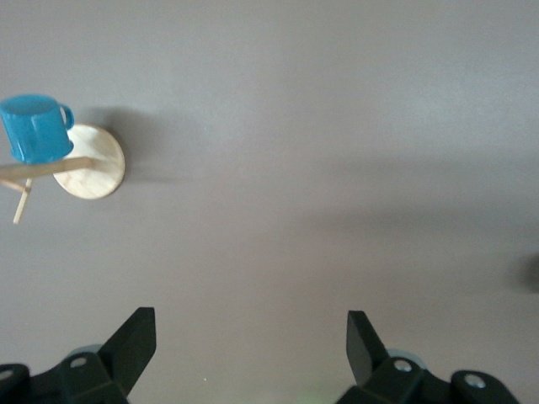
Aligning the fingers with the blue cup located at <36, 126>, as seen in the wrist camera, takes a vertical move of 14.0 cm up.
In the gripper's forward direction, the gap from the tips to the blue cup located at <36, 126> measures 25.9 cm.
To line the gripper up with the blue cup located at <36, 126>, it needs to move 28.9 cm left.
